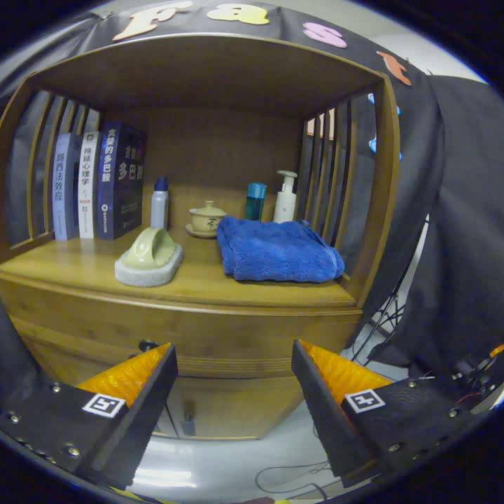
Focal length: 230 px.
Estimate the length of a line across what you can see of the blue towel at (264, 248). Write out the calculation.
True size ~ 17.1 cm
Edges: (220, 247), (336, 251)
Size in the image = sqrt((336 - 220)**2 + (251 - 247)**2) = 116 px
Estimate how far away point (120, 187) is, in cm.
40.4
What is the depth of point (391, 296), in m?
0.983
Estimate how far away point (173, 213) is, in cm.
56.8
